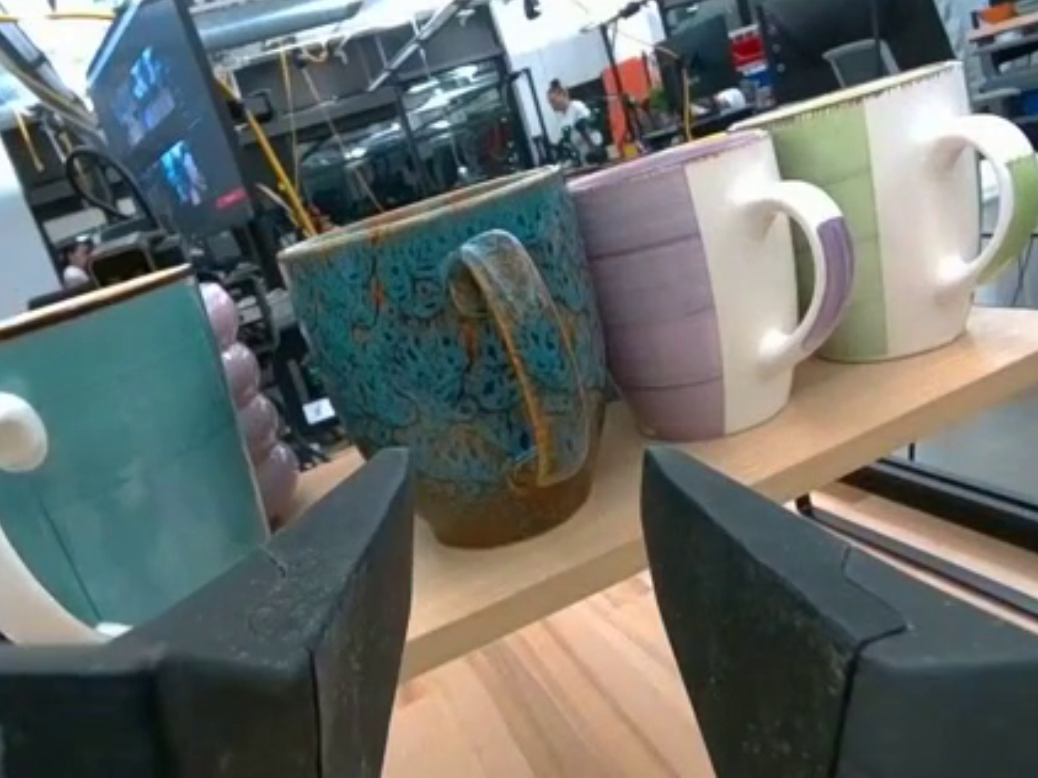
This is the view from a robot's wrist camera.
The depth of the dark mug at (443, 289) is 22.5 cm.
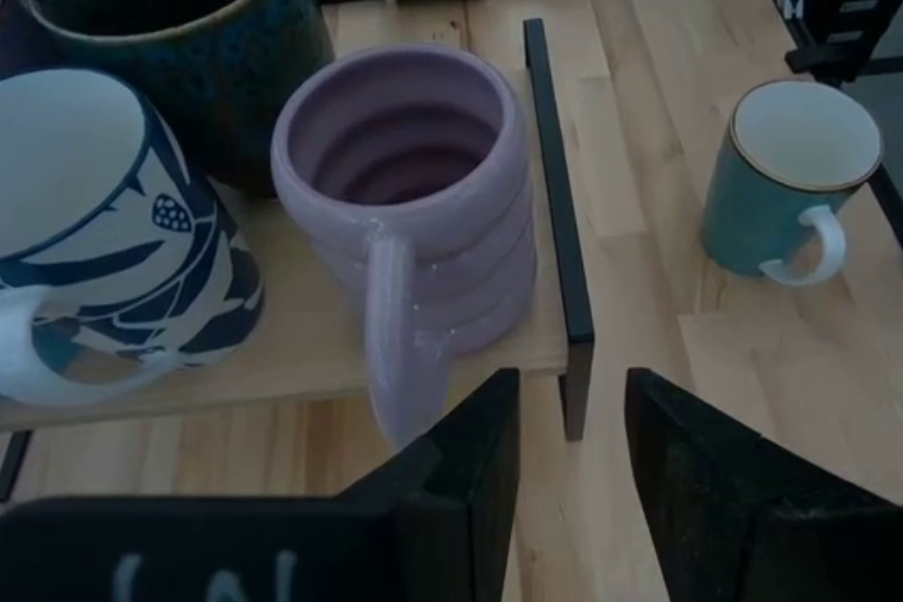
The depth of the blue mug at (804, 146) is 34.7 cm.
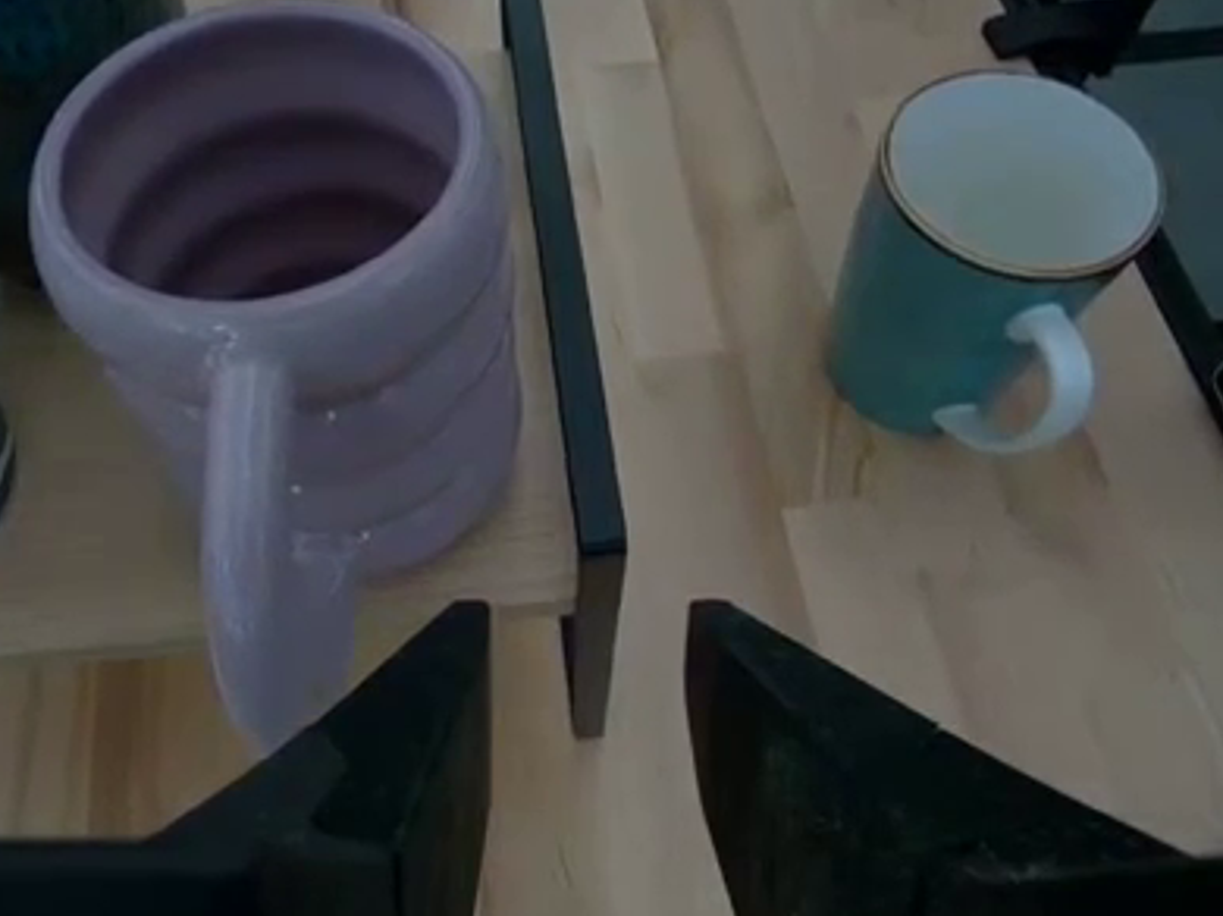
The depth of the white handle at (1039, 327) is 34.2 cm.
